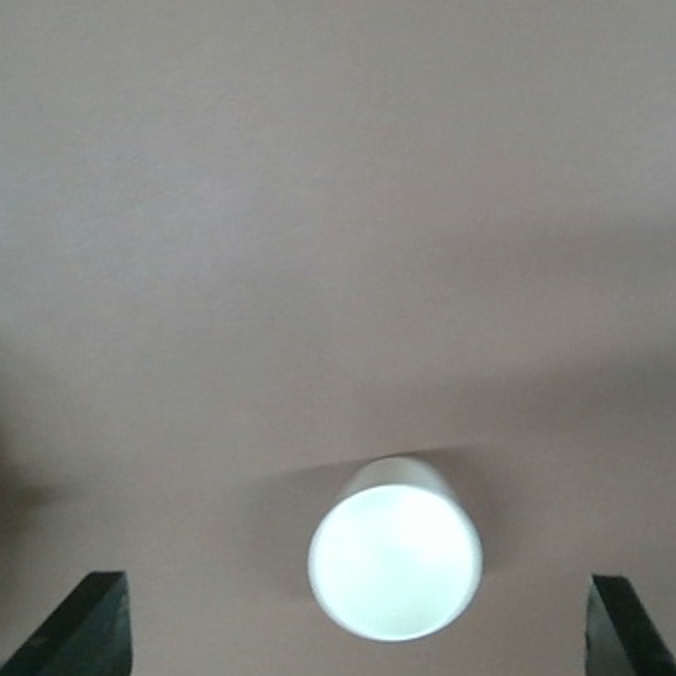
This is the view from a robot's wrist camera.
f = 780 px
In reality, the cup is 79 mm wide.
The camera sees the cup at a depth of 360 mm.
